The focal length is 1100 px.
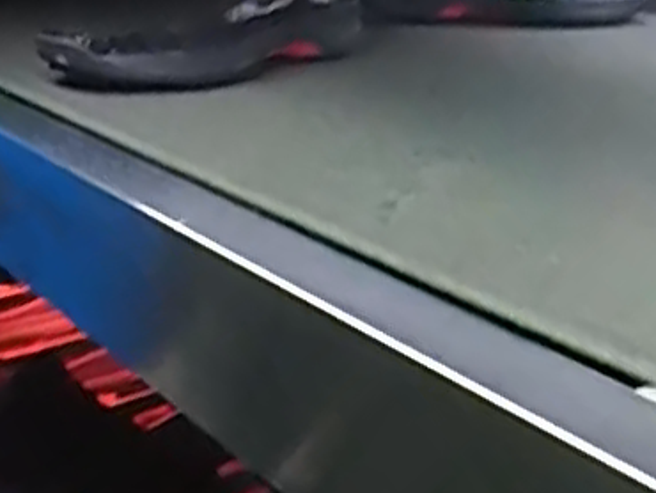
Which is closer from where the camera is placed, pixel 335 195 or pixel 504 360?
pixel 504 360

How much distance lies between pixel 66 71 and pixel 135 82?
51mm

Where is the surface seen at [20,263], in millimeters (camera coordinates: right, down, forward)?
(-207, 12, 732)

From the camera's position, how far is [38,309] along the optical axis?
1.548 m

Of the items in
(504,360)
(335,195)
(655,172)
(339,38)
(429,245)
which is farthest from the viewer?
(339,38)

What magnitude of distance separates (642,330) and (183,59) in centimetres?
47.6

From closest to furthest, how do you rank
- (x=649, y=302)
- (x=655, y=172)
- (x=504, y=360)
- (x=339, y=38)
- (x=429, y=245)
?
1. (x=504, y=360)
2. (x=649, y=302)
3. (x=429, y=245)
4. (x=655, y=172)
5. (x=339, y=38)

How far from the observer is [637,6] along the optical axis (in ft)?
3.771

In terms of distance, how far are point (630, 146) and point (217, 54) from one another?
313 millimetres

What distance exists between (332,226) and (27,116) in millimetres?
266

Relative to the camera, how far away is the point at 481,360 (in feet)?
1.240

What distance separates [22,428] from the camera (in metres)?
1.118

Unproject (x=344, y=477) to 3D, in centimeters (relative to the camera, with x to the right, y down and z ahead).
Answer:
(1.0, 14.2, 69.2)

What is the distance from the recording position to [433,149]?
0.652 metres

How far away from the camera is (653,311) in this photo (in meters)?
0.436

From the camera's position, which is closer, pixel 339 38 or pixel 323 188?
pixel 323 188

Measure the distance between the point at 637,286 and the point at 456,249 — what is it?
0.080m

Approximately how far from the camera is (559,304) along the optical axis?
0.431m

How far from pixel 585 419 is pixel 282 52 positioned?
578 mm

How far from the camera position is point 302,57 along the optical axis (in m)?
0.881

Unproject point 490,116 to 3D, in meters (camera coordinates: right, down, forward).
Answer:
(0.108, -0.088, 0.745)

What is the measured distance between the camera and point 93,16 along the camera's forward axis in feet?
4.143

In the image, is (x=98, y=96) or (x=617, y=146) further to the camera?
(x=98, y=96)
